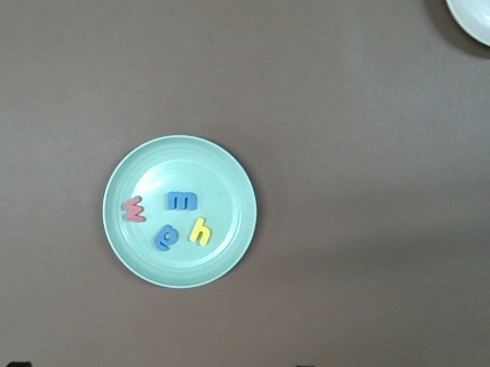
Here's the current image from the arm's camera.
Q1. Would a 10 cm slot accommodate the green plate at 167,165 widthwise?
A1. No.

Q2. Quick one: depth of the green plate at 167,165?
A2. The range from the camera to the green plate at 167,165 is 59.0 cm.

